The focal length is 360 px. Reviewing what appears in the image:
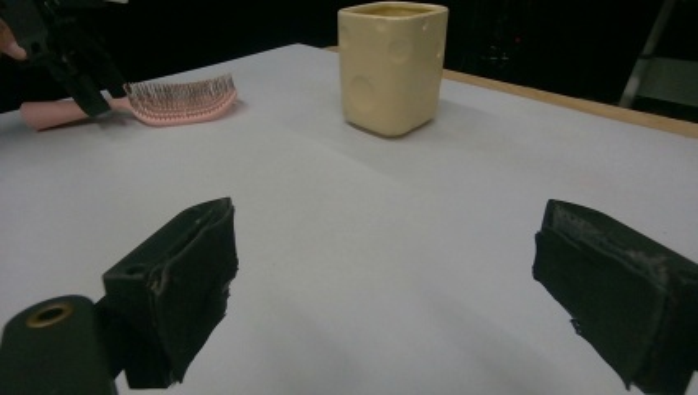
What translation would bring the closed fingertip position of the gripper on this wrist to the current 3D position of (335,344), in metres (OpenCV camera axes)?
(-0.015, 0.067, 0.064)

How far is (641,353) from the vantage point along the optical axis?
2.41 inches

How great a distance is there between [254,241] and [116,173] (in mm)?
173

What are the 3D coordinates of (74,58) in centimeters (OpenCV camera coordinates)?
(-27.2, -13.8, 35.3)

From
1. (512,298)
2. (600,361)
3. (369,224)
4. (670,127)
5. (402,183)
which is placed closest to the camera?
(600,361)

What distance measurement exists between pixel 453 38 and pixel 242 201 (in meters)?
1.58

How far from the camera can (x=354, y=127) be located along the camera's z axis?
0.38 metres

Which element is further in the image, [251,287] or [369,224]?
[369,224]

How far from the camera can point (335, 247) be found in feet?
0.76

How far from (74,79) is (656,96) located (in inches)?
70.92

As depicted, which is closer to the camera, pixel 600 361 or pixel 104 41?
pixel 600 361

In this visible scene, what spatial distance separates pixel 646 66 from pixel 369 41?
1.56m

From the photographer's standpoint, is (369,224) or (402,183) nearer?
(369,224)

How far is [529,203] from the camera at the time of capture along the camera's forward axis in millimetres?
262

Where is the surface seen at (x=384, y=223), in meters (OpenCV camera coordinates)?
(0.025, 0.018, 0.251)

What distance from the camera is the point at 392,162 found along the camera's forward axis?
317 millimetres

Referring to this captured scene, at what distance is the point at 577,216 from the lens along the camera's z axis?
2.97 inches

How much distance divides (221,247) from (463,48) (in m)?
1.72

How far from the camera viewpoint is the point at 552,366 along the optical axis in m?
0.16

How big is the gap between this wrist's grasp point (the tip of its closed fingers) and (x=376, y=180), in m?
0.18

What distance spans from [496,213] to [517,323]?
0.09 meters

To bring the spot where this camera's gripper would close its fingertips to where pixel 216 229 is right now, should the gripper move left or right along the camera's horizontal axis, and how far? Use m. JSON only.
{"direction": "left", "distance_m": 0.038}

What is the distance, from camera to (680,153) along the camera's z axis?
1.020 feet

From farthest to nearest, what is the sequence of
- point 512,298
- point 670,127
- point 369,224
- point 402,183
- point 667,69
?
point 667,69 → point 670,127 → point 402,183 → point 369,224 → point 512,298

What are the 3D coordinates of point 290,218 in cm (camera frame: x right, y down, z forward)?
(-4.2, 1.5, 25.9)

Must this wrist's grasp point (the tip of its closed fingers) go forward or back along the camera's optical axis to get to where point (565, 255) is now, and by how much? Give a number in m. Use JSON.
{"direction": "back", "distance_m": 0.033}

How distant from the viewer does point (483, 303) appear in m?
0.19
